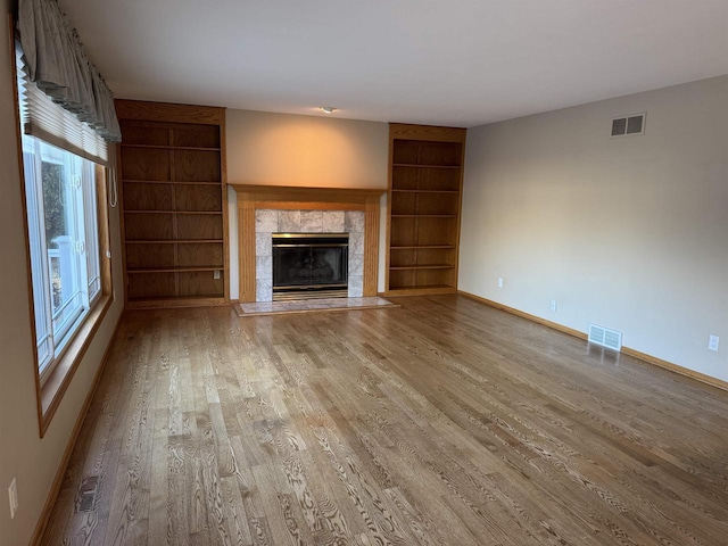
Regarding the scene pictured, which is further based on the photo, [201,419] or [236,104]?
[236,104]

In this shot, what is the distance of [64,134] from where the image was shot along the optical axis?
2730mm

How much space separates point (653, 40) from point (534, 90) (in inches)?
55.5

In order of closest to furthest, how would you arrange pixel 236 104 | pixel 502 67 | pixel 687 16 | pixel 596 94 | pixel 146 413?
pixel 687 16 → pixel 146 413 → pixel 502 67 → pixel 596 94 → pixel 236 104

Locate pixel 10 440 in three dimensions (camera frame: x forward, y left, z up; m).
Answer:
(1.61, 1.22, -0.58)

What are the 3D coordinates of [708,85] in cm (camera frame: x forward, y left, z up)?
(370, -272, 148)

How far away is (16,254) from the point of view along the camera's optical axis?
1761 millimetres

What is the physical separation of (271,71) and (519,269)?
12.2 ft

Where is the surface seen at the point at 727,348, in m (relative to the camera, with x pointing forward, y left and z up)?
(3.65, -2.83, -0.59)

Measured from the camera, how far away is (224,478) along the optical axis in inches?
91.1

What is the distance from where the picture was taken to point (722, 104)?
361 centimetres

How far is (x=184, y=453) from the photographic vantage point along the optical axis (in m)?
2.53

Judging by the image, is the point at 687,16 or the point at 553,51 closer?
the point at 687,16

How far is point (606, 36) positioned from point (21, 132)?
10.3 ft

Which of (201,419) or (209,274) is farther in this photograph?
(209,274)

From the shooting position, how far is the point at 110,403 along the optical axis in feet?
10.2

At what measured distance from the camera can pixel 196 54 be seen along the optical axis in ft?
11.1

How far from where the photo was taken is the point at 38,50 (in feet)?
6.34

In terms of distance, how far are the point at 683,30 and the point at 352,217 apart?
4.28 meters

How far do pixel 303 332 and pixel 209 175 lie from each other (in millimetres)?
2524

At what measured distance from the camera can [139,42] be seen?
313cm

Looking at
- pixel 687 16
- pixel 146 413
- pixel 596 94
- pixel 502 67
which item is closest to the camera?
pixel 687 16

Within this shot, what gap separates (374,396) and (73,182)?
2693mm
